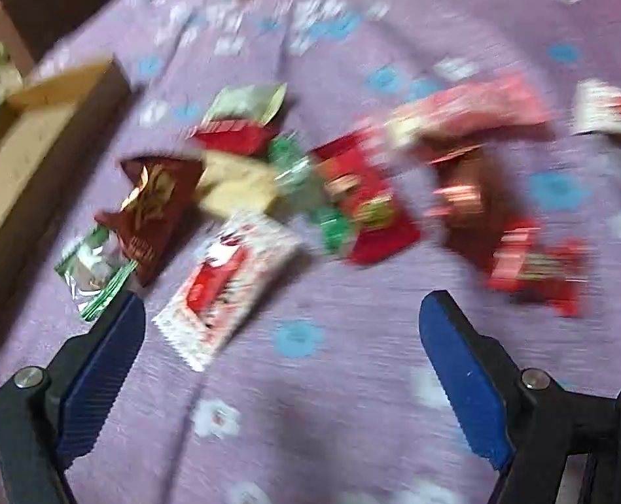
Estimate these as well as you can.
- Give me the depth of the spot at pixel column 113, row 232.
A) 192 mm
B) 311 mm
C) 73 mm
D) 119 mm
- A
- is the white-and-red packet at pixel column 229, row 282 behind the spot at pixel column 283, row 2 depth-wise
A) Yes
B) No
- B
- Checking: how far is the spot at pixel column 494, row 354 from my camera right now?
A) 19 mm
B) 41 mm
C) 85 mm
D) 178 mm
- C
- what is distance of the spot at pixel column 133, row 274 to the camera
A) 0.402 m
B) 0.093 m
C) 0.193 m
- C
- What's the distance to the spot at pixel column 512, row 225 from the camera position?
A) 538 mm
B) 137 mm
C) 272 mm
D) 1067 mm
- B
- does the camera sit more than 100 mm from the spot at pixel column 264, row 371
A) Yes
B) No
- A
